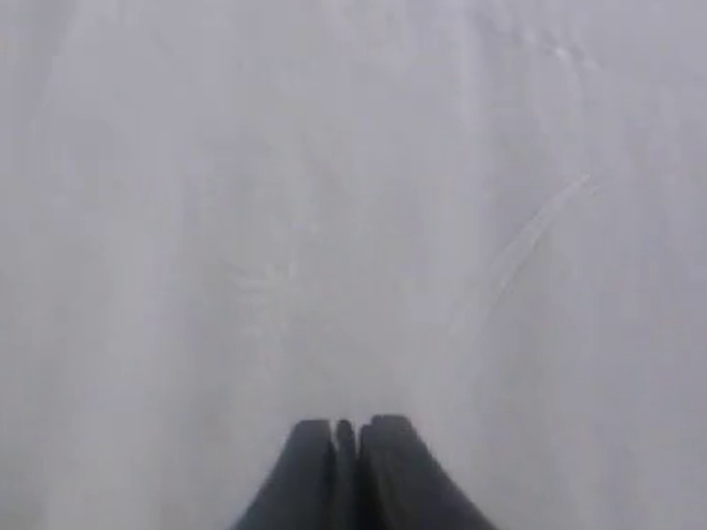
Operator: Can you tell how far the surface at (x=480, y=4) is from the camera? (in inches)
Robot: 20.7 in.
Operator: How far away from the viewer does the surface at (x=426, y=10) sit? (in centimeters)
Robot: 51.2 cm.
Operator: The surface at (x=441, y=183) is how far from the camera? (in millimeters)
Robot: 480 mm.
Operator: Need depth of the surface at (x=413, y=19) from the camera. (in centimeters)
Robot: 50.8 cm.
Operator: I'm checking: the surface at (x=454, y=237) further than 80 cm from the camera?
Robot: No.
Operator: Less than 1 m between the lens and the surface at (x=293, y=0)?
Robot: Yes.
